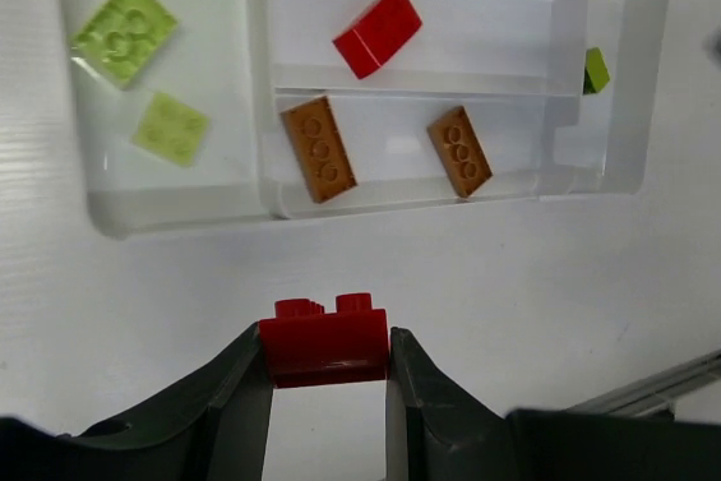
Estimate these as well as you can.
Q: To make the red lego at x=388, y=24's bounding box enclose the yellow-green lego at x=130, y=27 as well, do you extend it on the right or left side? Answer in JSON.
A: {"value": "left"}
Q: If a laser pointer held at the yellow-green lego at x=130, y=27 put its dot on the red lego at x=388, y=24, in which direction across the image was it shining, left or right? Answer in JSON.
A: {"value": "right"}
